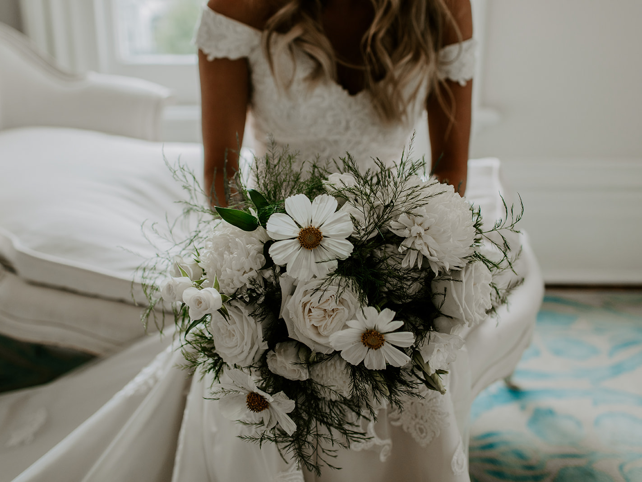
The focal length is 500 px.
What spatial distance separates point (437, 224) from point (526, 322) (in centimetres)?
81

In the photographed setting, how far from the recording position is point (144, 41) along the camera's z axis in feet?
7.43

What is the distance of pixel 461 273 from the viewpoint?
507 millimetres

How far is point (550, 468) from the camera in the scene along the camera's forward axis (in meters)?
1.20

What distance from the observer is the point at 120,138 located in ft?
5.05

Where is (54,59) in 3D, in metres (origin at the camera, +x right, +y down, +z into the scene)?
(-1.02, -0.69, 1.89)

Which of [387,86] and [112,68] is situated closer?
[387,86]

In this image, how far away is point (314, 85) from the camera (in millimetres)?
1030

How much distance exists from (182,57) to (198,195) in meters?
1.26

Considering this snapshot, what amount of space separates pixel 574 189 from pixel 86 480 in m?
2.13

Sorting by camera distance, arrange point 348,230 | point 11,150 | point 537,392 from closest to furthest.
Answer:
1. point 348,230
2. point 11,150
3. point 537,392

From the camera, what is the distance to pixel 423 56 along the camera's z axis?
3.37 ft

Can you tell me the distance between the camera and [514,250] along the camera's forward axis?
42.3 inches

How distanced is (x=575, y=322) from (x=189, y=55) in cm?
200

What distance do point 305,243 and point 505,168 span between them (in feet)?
6.29

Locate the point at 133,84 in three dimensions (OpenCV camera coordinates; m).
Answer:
(-0.68, -0.57, 1.80)

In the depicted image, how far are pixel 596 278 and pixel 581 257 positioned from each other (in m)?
0.11

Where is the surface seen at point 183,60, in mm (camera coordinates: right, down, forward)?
(-627, -823, 2268)

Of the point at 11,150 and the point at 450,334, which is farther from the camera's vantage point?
the point at 11,150

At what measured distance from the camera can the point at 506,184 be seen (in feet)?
4.58

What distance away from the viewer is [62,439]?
85 cm

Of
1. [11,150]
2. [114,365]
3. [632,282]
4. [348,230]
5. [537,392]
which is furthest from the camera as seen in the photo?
[632,282]

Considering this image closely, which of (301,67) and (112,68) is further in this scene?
(112,68)
